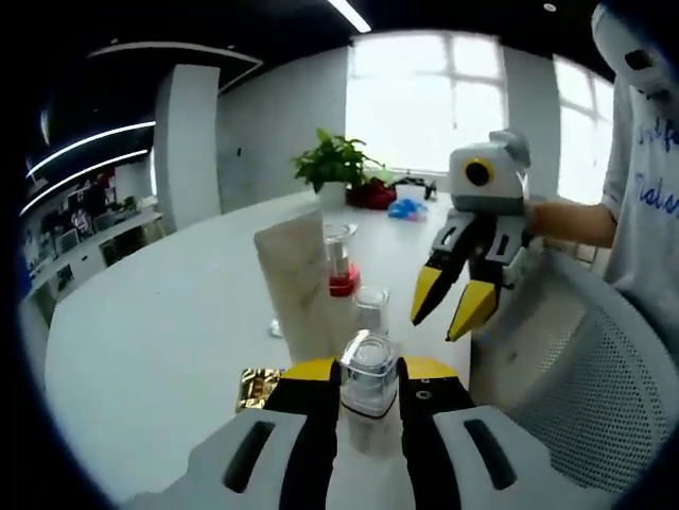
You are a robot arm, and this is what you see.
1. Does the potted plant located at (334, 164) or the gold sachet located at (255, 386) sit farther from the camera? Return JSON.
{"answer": "potted plant"}
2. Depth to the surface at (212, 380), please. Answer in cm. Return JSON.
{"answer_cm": 20.0}
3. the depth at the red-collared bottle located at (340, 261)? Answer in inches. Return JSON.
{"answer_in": 6.7}
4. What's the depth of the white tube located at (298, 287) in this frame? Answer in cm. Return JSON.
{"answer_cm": 11.9}
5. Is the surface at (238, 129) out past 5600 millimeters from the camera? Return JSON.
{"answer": false}
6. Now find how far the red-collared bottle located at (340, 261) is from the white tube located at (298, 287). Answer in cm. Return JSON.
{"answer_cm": 5.5}
